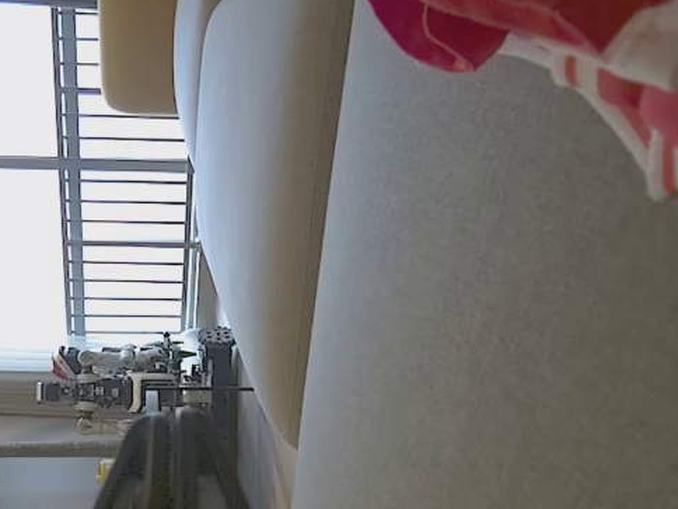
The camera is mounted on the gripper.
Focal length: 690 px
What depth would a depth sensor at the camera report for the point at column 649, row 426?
Somewhere near 7.1 inches.
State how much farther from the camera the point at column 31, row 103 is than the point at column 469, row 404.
Close to 141.5 inches.
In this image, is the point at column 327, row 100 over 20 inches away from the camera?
Yes
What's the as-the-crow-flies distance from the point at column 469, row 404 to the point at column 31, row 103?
I'd say 162.1 inches.
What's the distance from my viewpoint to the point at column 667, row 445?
Maybe 6.9 inches.
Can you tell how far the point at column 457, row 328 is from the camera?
Its depth is about 10.3 inches.
